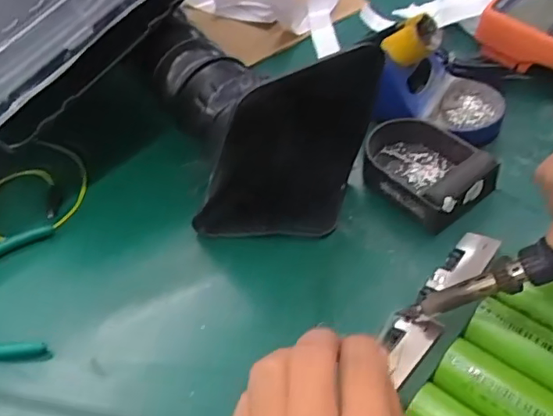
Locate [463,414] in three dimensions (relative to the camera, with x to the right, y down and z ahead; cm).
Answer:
(9.9, 10.9, 30.2)

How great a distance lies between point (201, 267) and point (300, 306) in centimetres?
8.9

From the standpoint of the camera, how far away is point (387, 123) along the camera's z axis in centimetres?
50.7

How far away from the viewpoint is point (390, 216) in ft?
1.534

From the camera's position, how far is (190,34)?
19.93 inches

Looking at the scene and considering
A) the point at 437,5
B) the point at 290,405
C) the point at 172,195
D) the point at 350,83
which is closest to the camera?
the point at 290,405

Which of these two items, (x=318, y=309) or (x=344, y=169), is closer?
(x=318, y=309)

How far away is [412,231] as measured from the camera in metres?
0.452

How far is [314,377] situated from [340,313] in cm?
20.2

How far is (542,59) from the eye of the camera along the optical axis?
1.856ft

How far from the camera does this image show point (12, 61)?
408 mm

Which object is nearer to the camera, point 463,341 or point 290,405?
point 290,405

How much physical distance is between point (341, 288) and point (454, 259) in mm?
108

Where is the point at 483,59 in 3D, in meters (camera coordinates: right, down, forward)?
(0.210, -0.151, 0.580)

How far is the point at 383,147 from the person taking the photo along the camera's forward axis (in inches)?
20.19

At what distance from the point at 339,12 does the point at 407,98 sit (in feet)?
0.667

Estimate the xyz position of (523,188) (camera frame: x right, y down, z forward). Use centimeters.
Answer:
(21.0, -1.7, 48.5)

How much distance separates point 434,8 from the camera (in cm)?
66.7

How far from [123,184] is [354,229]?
0.214 m

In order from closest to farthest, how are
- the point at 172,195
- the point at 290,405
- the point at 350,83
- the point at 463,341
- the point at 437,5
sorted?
the point at 290,405
the point at 463,341
the point at 350,83
the point at 172,195
the point at 437,5

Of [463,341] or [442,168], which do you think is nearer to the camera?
[463,341]

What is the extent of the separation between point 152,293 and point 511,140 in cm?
34.3

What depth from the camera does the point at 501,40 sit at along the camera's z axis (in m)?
0.575
